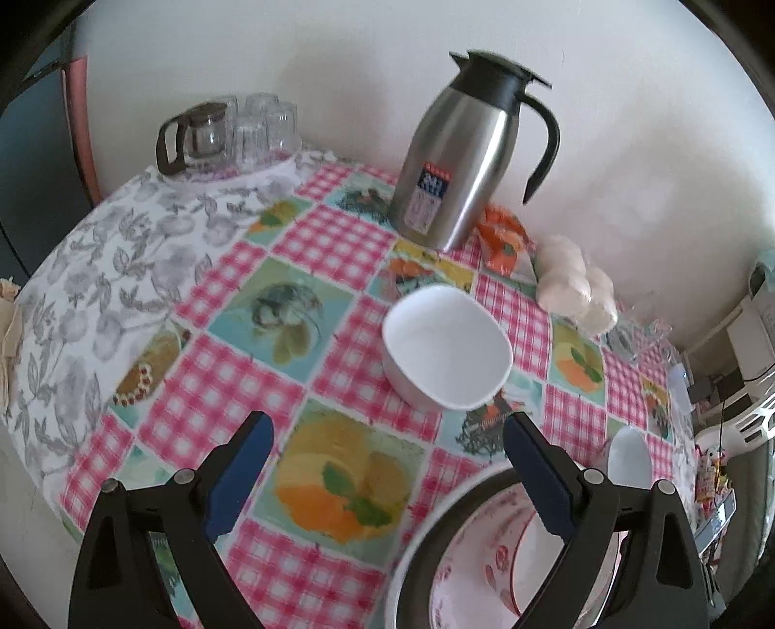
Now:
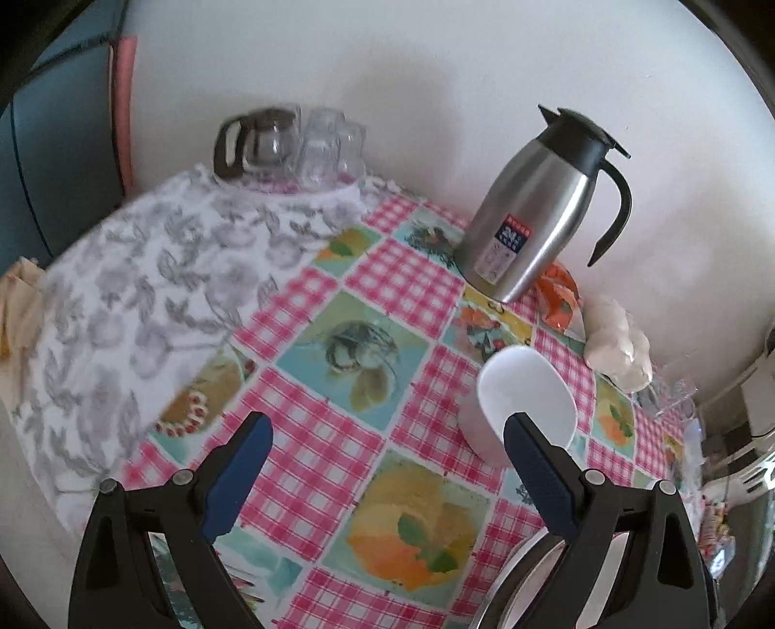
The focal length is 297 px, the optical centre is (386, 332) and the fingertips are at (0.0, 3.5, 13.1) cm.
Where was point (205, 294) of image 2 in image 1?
[151, 279]
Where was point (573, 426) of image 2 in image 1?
[508, 366]
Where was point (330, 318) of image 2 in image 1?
[256, 283]
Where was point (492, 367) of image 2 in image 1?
[402, 310]
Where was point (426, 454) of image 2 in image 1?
[349, 402]
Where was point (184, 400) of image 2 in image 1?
[134, 372]
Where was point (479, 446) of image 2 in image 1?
[402, 391]
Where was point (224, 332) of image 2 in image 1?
[166, 309]
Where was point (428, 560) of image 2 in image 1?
[357, 512]
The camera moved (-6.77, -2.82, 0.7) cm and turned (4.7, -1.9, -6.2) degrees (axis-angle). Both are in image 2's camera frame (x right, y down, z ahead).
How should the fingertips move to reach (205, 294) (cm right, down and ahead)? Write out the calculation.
In image 1: (151, 279)
Lens distortion: too large to triangulate
Estimated depth ~ 27.1 cm
Right of the camera ~ -19.1 cm
Down from the camera ~ -4.1 cm
Offset = (right, down, depth) - fingertips = (-19.1, -4.1, 27.1) - (0.0, 3.5, 13.1) = (-19.1, -7.6, 14.0) cm
Would closing now pinch that exact spot? no
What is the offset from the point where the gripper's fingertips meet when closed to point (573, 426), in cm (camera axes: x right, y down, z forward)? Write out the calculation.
In image 1: (508, 366)
Lens distortion: too large to triangulate
Estimated depth ~ 23.1 cm
Right of the camera ~ 17.7 cm
Down from the camera ~ 8.9 cm
Offset = (right, down, depth) - fingertips = (17.7, 8.9, 23.1) - (0.0, 3.5, 13.1) = (17.7, 5.4, 10.0) cm
Would closing now pinch that exact spot? no
